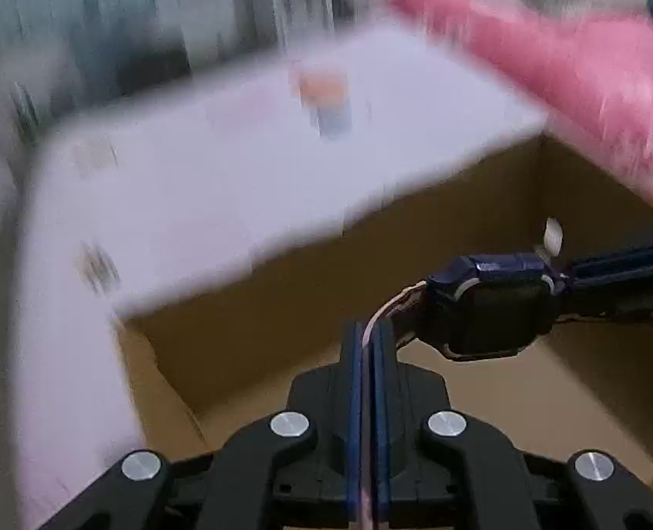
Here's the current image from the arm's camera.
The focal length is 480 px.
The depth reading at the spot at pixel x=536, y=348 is 11.9 in.
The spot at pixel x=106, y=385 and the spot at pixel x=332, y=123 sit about 14.1 in from each other.
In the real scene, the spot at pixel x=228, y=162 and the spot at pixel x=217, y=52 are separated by 61.9 in, point to point.
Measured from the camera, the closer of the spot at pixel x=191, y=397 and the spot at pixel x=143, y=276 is the spot at pixel x=191, y=397.
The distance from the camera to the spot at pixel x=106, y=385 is 12.6 in.
